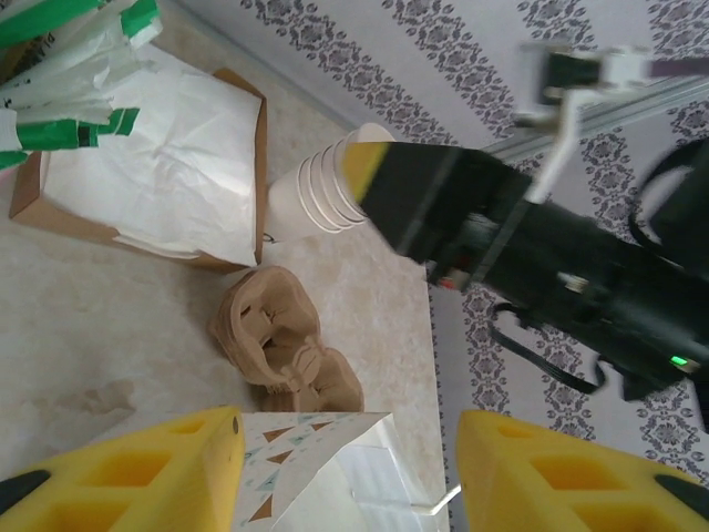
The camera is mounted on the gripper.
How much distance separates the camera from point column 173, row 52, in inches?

Roughly 19.2 inches.

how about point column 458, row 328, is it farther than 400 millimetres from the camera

Yes

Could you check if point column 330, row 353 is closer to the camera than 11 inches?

No

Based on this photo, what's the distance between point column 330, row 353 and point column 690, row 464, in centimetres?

That's roughly 55.9 centimetres.

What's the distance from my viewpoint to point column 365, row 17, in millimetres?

About 572 millimetres.

